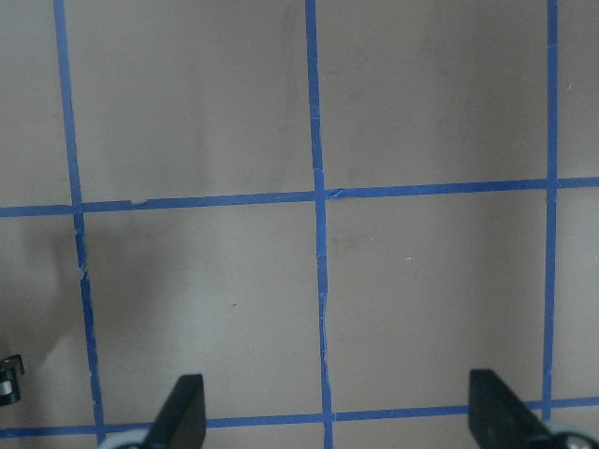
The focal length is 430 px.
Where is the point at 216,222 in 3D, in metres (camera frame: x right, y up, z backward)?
(-0.085, 0.004, -0.440)

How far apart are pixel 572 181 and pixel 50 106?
20.69 inches

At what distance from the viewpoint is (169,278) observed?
1.463ft

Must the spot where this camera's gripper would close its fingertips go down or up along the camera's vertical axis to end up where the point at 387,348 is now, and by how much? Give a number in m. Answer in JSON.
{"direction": "down", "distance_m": 0.071}

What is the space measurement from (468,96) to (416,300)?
0.694ft

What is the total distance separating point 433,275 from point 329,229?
0.118 m

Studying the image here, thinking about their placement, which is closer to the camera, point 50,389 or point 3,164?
point 3,164

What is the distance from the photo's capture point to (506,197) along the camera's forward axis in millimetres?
441

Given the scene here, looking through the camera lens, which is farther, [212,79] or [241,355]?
[241,355]

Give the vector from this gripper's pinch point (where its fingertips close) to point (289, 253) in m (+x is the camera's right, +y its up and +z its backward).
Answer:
(-0.024, 0.029, -0.285)

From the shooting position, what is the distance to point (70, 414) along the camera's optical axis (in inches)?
18.15

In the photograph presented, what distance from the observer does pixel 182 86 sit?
424 mm

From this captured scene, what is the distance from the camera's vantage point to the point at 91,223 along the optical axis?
1.436ft

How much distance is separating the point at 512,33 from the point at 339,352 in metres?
0.362

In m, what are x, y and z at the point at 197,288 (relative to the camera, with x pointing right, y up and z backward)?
(-0.106, -0.065, -0.448)

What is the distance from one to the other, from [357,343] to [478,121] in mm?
257

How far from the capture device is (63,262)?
442 millimetres

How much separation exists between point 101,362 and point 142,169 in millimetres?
207

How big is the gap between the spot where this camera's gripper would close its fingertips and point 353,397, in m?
0.331

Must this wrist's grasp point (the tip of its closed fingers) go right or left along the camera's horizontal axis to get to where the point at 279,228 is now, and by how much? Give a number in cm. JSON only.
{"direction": "left", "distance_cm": 3.4}

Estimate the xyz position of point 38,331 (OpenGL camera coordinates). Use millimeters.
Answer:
(-272, -110, -449)

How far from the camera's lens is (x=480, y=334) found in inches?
18.02

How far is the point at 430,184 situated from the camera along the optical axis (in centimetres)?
43.8

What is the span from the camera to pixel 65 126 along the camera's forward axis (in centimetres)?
42.6

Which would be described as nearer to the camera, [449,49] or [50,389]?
[449,49]
